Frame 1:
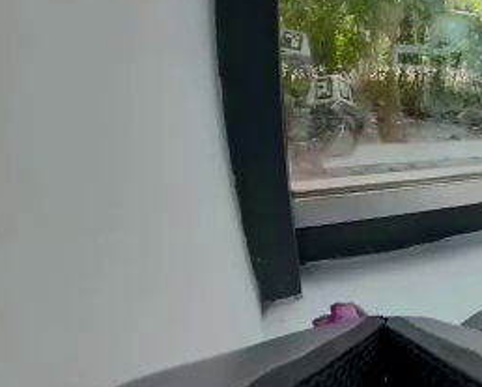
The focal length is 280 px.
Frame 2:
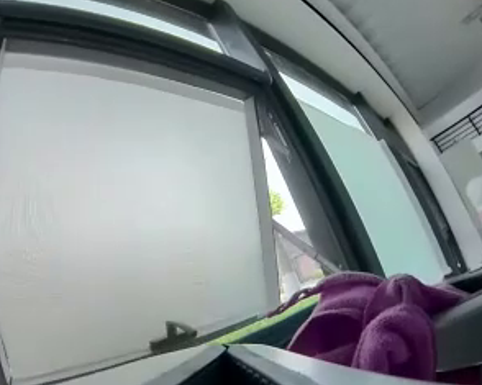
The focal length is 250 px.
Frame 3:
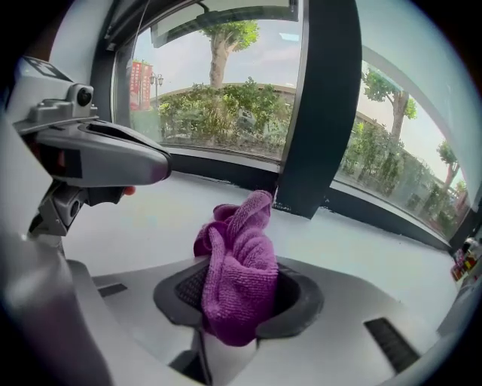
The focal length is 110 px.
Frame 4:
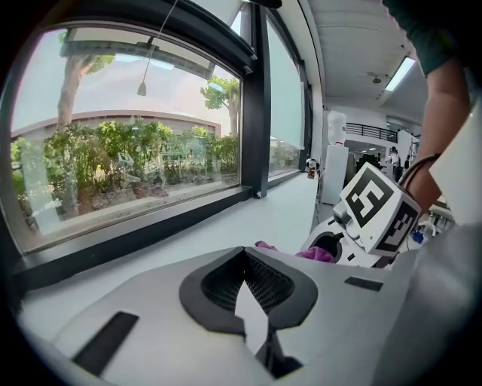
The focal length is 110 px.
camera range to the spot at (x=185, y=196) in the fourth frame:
38 cm
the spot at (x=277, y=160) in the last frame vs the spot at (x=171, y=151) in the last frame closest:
The spot at (x=171, y=151) in the last frame
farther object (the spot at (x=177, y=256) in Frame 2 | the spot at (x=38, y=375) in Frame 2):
The spot at (x=177, y=256) in Frame 2
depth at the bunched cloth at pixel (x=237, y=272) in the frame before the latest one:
7 cm
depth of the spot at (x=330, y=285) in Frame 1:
29 cm
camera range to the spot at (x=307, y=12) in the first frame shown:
30 cm
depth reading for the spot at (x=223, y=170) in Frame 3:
24 cm
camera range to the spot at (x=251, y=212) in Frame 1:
25 cm
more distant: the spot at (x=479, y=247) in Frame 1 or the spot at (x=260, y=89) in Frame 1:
The spot at (x=479, y=247) in Frame 1
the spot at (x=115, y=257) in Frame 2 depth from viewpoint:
47 cm
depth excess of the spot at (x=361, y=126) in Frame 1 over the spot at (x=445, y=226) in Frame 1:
6 cm
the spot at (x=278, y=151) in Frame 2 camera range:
78 cm
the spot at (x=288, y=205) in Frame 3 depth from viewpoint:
19 cm
